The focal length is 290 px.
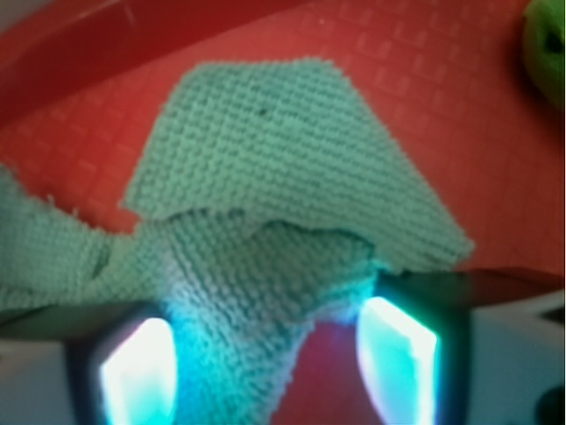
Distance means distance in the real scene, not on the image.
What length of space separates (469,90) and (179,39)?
0.080 metres

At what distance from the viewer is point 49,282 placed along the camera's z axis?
0.067 m

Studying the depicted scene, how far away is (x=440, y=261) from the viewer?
0.216 ft

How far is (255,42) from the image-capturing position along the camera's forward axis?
0.077 m

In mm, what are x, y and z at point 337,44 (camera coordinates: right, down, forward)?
(19, -47, 77)

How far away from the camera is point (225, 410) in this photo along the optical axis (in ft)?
0.211

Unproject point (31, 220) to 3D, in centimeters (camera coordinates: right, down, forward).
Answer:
(-6.3, 0.1, 7.3)

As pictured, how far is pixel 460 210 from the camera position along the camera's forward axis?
0.073 m

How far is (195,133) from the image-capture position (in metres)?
0.070

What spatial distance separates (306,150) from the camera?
6.9 cm

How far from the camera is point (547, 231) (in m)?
0.072

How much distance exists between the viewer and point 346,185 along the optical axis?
6.8 cm

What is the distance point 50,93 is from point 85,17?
23mm

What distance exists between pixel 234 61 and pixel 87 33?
39mm

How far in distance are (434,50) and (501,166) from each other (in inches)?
1.44

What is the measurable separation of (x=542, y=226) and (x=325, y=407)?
0.245ft

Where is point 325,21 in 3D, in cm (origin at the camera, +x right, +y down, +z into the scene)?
(1.6, -5.4, 7.8)
